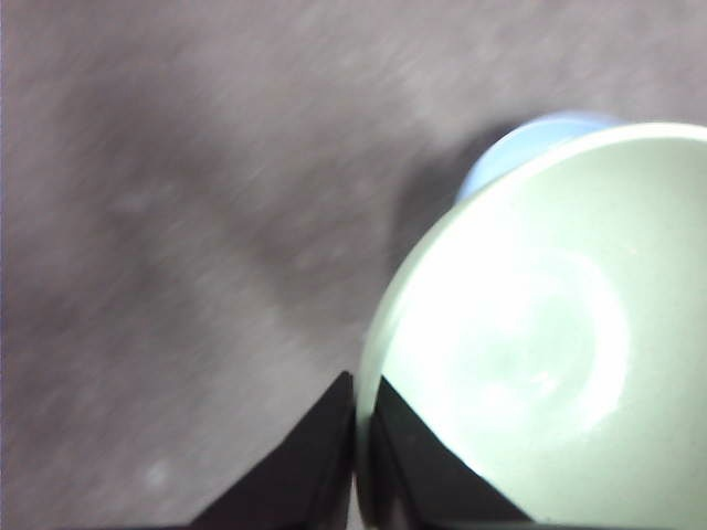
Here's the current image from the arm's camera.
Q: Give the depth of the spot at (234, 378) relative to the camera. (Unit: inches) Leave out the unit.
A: 10.3
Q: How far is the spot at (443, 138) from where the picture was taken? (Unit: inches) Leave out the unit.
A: 13.0
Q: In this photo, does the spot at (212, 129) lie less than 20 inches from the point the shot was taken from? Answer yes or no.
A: yes
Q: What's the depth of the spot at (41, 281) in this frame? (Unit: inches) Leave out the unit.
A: 9.8
